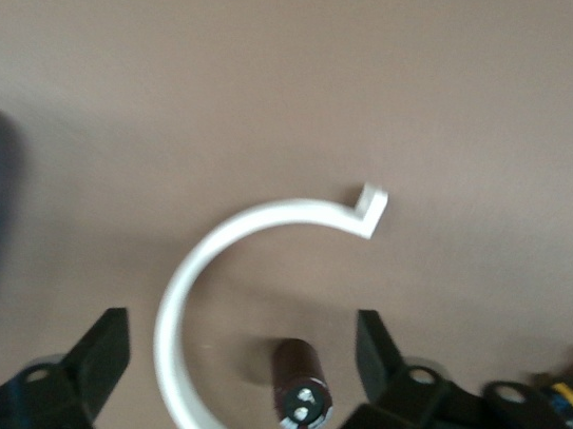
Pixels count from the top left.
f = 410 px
the capacitor at pixel x=304, y=401 left/right of gripper: right
forward reach from fingertips to the capacitor at pixel x=304, y=401: 2.9 cm
forward reach from fingertips to the clip at pixel x=186, y=283: 5.9 cm
wrist-cam TCP alignment to the clip at pixel x=186, y=283: left by 3.4 cm / up by 0.1 cm
Vertical direction from the tool axis to the capacitor at pixel x=304, y=401 in wrist view: down
